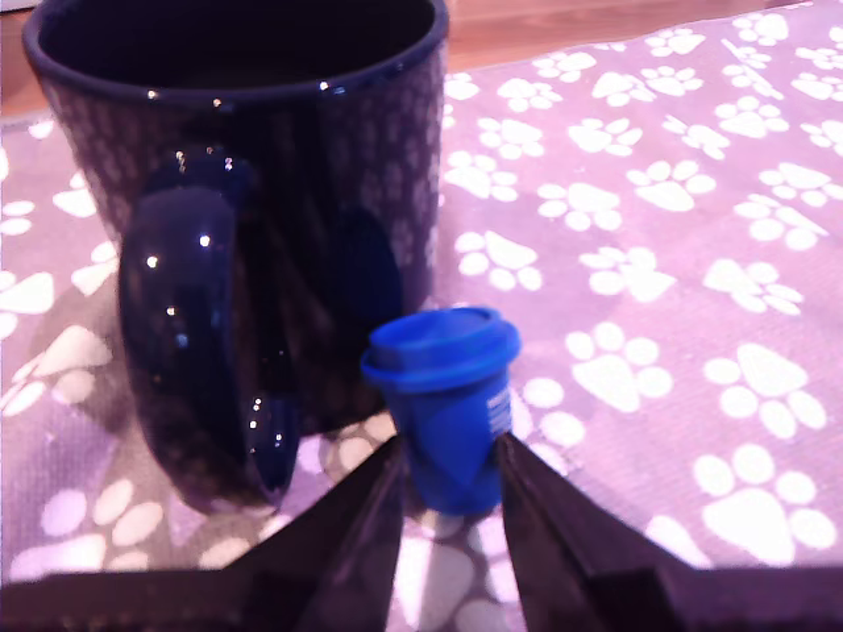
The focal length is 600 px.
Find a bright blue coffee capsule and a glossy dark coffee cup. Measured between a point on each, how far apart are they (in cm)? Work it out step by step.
Bright blue coffee capsule: pixel (448, 400), depth ≈ 12.3 cm
Glossy dark coffee cup: pixel (262, 198), depth ≈ 10.9 cm
Gap in the image plane ≈ 5.2 cm
Depth gap = 12.3 - 10.9 = 1.4 cm
Distance = sqrt(gap in the image plane^2 + depth gap^2) = sqrt(5.2^2 + 1.4^2) = 5.4 cm
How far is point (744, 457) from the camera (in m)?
0.160
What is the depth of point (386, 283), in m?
0.138
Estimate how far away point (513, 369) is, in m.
0.180
